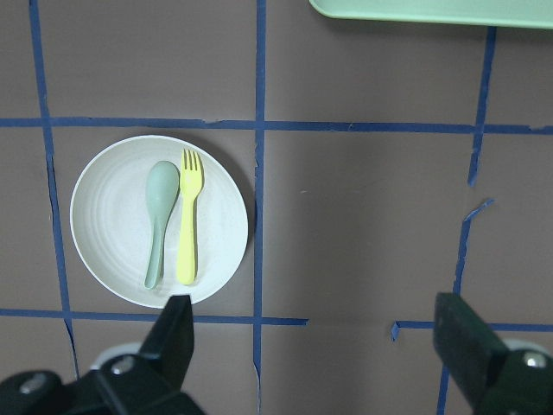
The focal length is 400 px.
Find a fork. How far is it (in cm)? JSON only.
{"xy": [191, 162], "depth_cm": 44.5}
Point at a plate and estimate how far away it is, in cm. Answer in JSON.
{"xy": [110, 220], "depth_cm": 47.1}
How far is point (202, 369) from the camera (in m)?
0.515
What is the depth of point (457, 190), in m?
0.454
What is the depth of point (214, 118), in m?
0.443
